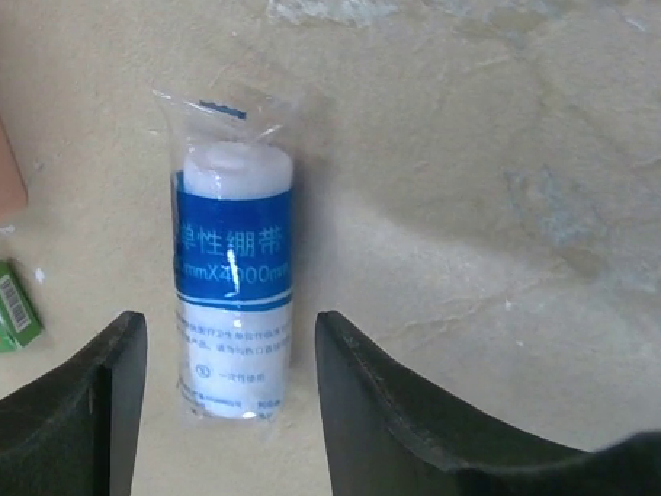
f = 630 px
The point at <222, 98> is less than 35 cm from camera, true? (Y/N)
Y
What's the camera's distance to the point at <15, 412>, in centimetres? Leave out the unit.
8.0
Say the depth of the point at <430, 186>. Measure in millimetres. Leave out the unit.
170
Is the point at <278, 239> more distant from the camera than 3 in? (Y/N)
Y
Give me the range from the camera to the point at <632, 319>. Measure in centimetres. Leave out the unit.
16.8
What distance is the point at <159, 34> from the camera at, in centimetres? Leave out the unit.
17.6
